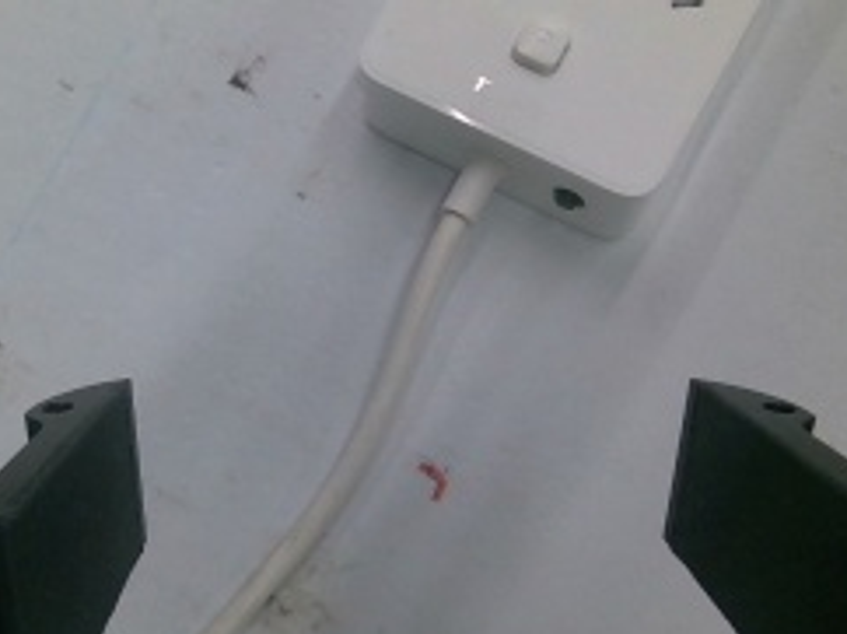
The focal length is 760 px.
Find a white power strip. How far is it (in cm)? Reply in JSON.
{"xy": [554, 85], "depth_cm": 19.3}
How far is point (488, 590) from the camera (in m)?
0.205
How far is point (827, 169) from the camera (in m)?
0.211
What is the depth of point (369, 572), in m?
0.210
